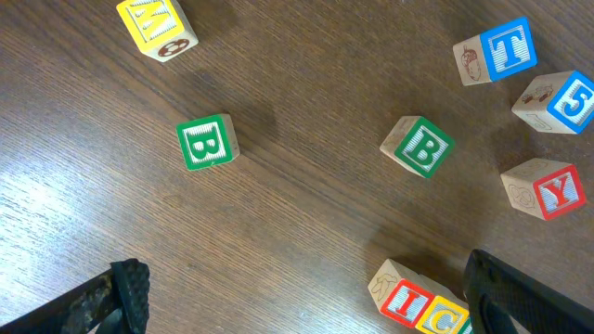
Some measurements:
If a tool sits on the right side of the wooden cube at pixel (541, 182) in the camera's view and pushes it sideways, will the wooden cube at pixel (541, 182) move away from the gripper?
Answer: no
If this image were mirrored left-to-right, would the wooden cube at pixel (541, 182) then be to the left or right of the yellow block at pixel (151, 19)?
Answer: left
